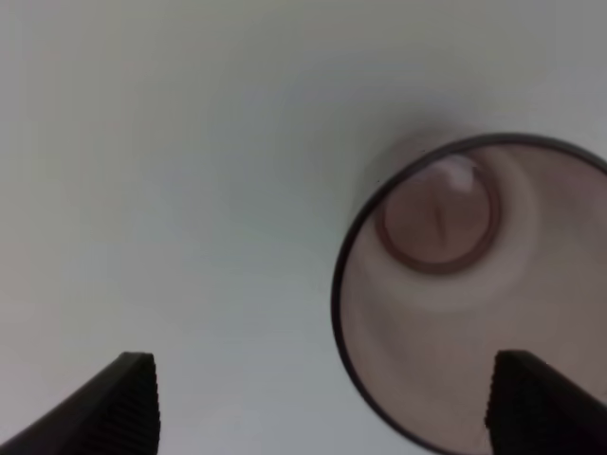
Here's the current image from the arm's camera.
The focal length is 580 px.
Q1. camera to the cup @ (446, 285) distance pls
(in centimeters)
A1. Maybe 20.7 cm.

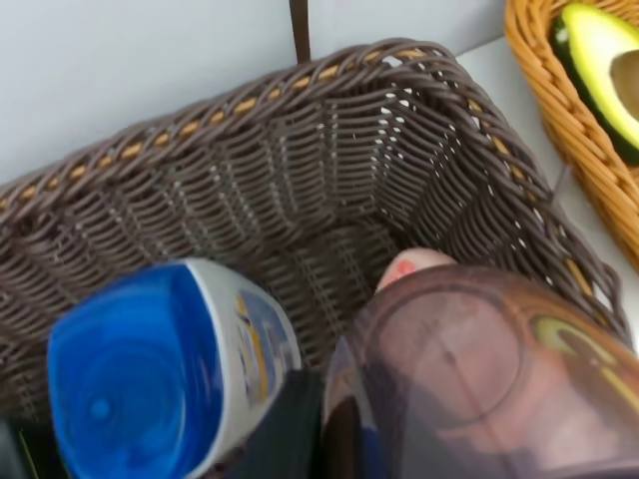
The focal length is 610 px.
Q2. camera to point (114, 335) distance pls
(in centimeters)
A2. Maybe 12.9 cm.

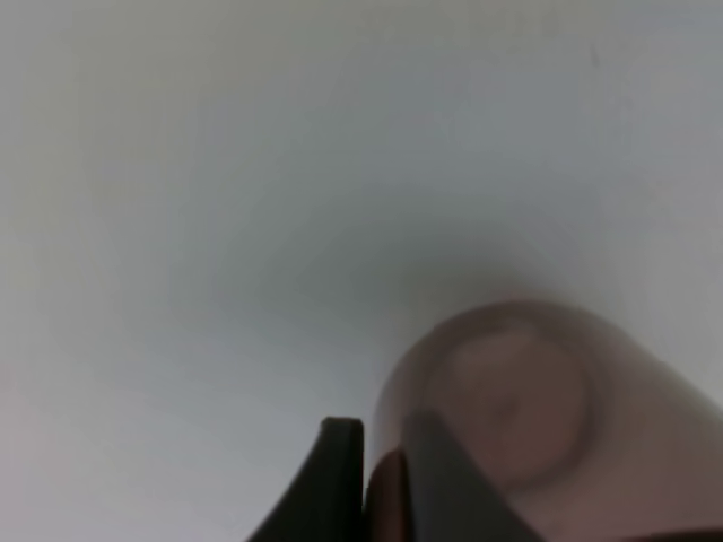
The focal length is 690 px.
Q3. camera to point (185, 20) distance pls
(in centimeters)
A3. Maybe 13.6 cm.

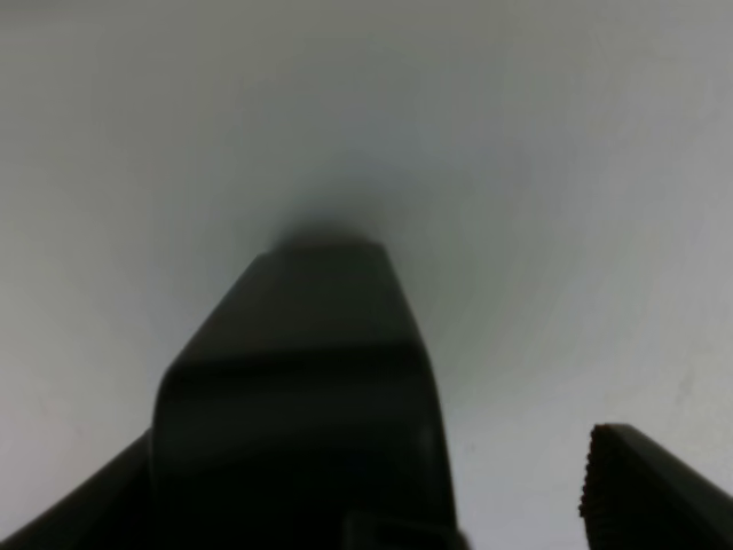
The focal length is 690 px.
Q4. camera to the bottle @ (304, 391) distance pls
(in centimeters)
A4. Maybe 8.4 cm.

